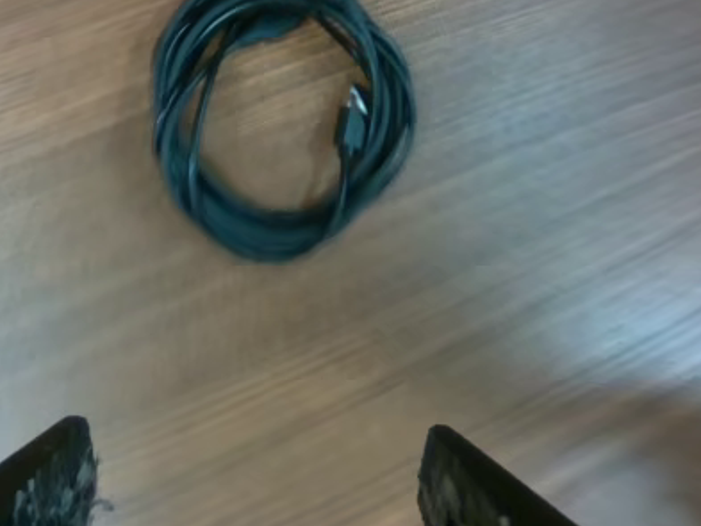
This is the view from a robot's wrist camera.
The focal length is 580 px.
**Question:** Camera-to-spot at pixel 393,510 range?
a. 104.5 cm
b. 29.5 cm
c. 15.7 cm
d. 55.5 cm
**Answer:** b.

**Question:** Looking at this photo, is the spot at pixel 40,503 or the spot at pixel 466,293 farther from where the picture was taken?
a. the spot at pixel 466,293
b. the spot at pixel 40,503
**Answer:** a.

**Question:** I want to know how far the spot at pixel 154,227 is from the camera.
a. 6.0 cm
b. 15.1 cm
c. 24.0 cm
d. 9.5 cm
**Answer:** c.

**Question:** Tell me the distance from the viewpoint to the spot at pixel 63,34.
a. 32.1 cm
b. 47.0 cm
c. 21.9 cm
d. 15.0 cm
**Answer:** c.

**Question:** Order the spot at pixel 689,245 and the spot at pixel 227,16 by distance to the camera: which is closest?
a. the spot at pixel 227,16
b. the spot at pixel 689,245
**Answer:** a.

